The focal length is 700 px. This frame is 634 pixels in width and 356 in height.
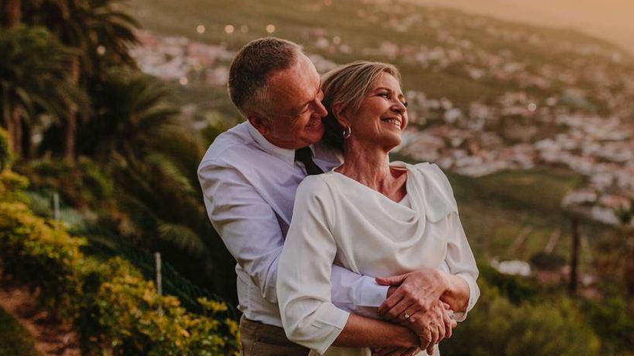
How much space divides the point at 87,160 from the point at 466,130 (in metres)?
51.3

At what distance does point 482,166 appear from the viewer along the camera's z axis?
5884 cm

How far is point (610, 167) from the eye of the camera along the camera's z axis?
62.7 m

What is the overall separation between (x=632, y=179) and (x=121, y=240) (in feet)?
207

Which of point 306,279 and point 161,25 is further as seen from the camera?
point 161,25

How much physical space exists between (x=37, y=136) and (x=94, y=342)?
27269 mm

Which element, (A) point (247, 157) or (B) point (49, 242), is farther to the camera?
(B) point (49, 242)

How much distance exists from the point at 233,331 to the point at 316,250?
91.0 inches

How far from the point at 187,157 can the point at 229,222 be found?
461 cm

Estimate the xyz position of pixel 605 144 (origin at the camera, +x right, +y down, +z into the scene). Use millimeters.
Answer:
(28640, -3308, 67990)

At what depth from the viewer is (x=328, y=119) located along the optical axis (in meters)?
1.83

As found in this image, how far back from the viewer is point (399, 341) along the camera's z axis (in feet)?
5.18

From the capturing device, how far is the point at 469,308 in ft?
5.74

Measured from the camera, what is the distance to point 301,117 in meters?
1.69

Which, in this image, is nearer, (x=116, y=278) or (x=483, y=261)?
(x=116, y=278)

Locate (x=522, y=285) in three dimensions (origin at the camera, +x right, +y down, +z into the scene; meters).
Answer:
(4.59, 2.41, 15.52)

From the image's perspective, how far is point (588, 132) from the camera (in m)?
69.7

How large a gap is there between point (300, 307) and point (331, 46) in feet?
231

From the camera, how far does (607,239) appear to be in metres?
26.3

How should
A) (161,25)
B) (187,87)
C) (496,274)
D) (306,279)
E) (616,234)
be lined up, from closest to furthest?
1. (306,279)
2. (496,274)
3. (616,234)
4. (187,87)
5. (161,25)

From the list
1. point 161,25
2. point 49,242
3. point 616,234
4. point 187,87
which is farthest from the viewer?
point 161,25

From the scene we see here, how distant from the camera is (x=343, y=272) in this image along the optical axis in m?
1.59

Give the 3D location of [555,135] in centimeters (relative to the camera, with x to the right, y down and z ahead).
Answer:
(2426, -434, 6998)
